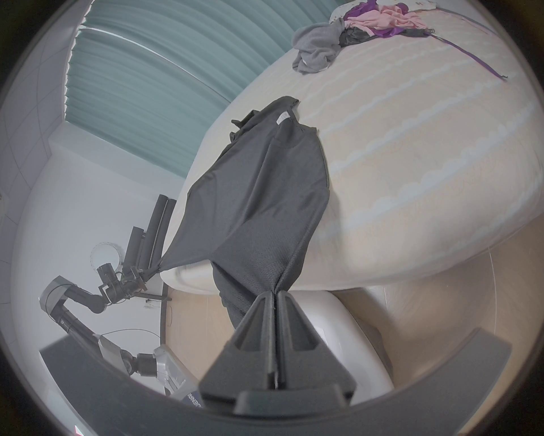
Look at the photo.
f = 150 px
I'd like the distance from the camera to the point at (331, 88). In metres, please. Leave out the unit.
0.236
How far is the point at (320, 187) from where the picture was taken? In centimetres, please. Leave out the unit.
17.0
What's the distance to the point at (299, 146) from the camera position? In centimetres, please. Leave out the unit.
22.6
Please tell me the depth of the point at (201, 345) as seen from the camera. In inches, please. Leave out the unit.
36.3
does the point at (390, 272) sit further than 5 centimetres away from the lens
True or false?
True.
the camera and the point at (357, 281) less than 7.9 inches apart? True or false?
True.
